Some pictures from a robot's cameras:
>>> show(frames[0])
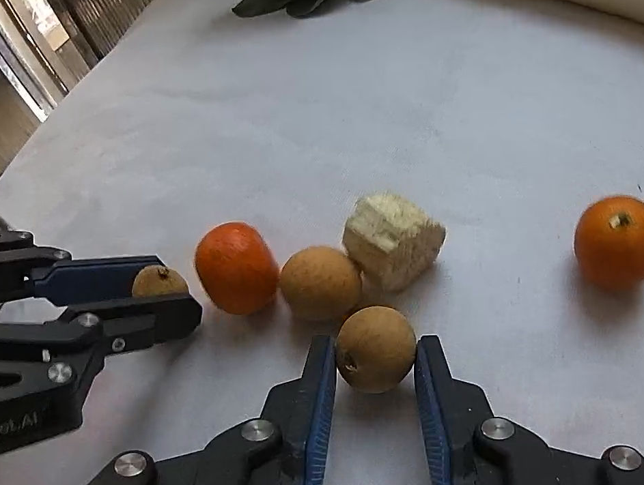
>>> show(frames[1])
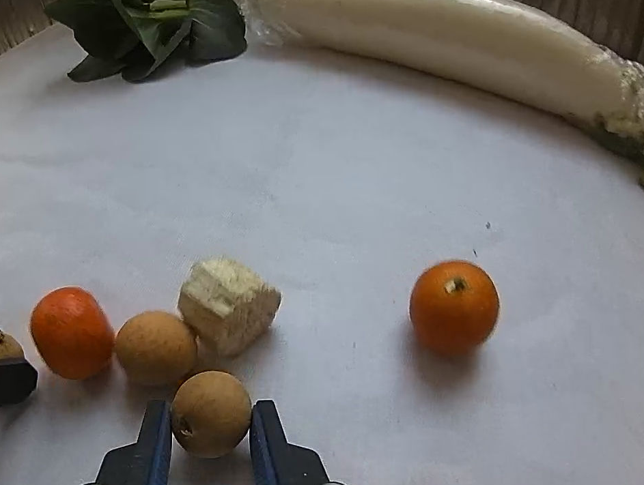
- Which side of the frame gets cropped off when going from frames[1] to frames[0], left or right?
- right
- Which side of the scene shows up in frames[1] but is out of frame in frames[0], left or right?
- right
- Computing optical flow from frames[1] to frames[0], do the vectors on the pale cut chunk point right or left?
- right
